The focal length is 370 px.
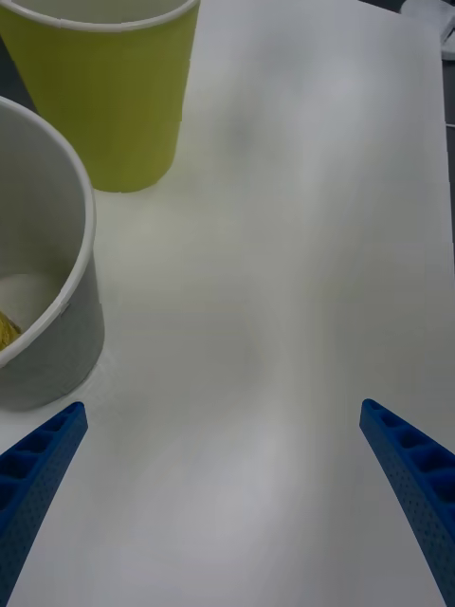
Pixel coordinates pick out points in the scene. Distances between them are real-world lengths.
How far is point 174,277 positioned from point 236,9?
1.869 ft

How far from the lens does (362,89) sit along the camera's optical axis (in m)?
0.661

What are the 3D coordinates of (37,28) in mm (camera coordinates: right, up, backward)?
(-144, 212, -283)

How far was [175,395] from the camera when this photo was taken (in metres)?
0.410

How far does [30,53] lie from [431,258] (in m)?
0.537

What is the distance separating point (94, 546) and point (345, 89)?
758mm

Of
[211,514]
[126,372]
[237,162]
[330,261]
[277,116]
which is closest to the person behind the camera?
[211,514]

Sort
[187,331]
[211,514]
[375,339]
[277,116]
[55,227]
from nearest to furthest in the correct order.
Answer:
[55,227], [211,514], [187,331], [375,339], [277,116]

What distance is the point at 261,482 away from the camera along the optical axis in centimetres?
38.9

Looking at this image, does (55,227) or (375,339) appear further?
(375,339)

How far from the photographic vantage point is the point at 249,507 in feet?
1.242

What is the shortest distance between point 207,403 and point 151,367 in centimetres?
7.4

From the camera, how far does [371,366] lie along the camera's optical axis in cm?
45.9

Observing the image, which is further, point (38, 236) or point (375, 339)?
point (375, 339)

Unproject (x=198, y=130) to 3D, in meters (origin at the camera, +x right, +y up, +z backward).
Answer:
(-0.041, 0.265, -0.561)

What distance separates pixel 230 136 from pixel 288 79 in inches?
7.13

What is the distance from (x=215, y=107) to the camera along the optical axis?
0.585 m

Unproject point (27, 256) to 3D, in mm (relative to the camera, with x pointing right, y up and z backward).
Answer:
(-218, 54, -406)

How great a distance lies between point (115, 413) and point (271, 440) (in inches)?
6.74

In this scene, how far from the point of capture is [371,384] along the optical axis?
450 mm

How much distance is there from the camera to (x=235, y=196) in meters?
0.525

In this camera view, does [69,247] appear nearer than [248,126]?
Yes

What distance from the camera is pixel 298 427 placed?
1.369 feet
